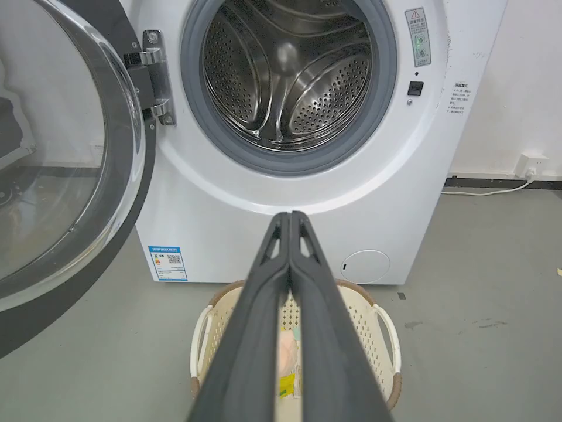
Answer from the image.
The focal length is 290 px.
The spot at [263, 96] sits 81.2 cm from the camera.
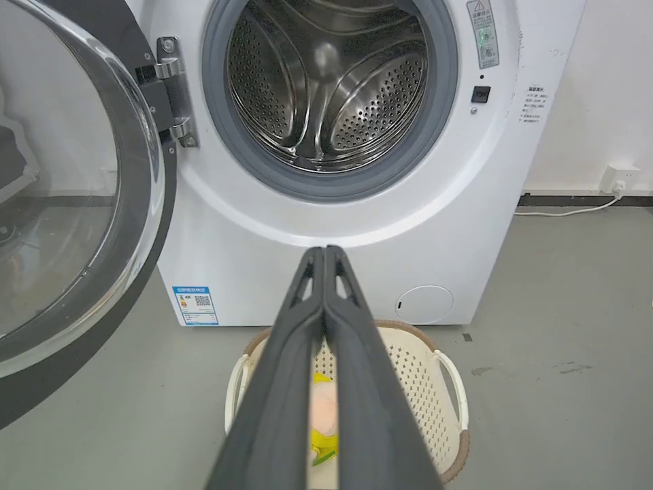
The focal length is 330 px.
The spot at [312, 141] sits 85.5 cm from the camera.
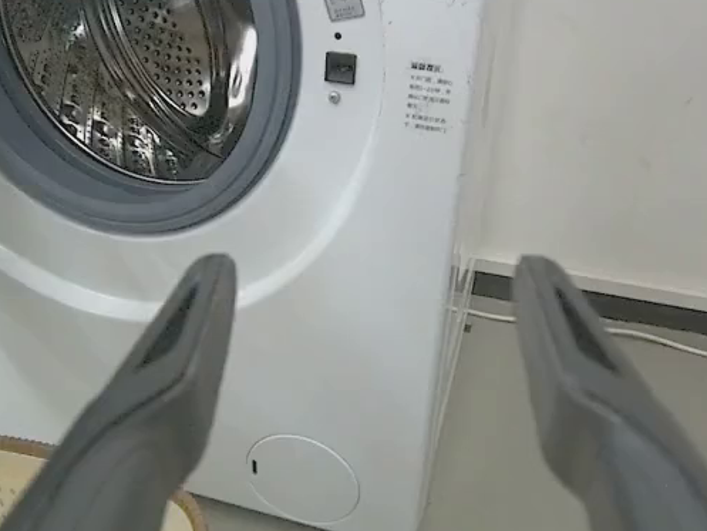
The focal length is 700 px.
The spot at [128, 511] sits 7.5 cm from the camera.
